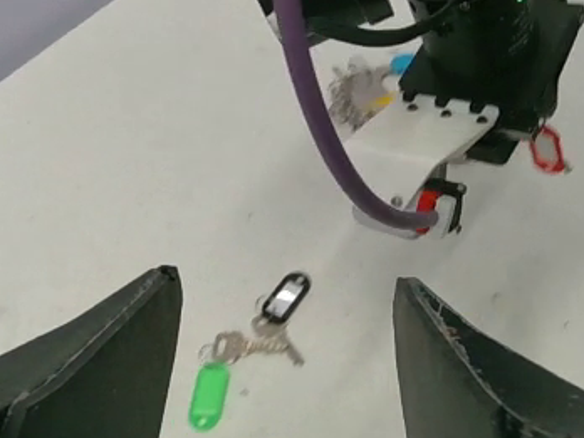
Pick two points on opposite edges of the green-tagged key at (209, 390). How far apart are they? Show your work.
Actual size ≈ 4.6 cm
Edge pixels: (201, 431), (215, 363)
Size in the image = √((215 − 201)² + (431 − 363)²) = 69 px
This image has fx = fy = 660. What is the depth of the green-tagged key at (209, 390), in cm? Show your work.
Distance from the camera = focal length × actual size / size in the image = 660 × 4.6 / 69 = 44.0 cm
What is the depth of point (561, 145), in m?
0.565
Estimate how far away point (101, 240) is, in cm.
55.8
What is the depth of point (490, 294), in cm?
47.5
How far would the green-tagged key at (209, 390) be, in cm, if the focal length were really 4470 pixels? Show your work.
Distance from the camera = focal length × actual size / size in the image = 4470 × 4.6 / 69 = 298.0 cm
